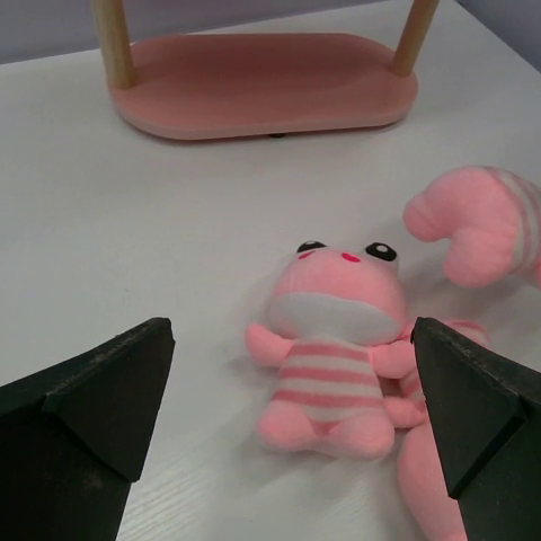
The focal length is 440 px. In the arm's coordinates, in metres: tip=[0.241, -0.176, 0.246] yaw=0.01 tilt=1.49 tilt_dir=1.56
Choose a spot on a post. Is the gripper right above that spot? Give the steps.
Post: at (112, 28)
Going straight down, the gripper lands at: (254, 467)
Error right in the picture ≈ -0.173 m
Error up in the picture ≈ 0.381 m
Picture right, in the arm's axes = (cos(yaw), sin(yaw)) = (cos(0.01), sin(0.01)) = (1.000, 0.010)
Picture up, in the arm's axes = (-sin(yaw), cos(yaw)) = (-0.010, 1.000)
Move = error right * picture right + error up * picture up = -0.173 * (1.000, 0.010) + 0.381 * (-0.010, 1.000) = (-0.177, 0.379) m
Target = tip + move = (0.241, -0.176) + (-0.177, 0.379) = (0.064, 0.203) m
Distance to move = sqrt((-0.177)^2 + 0.379^2) = 0.418 m
Lined up (within 0.02 m)? 0.418 >= 0.02, so no
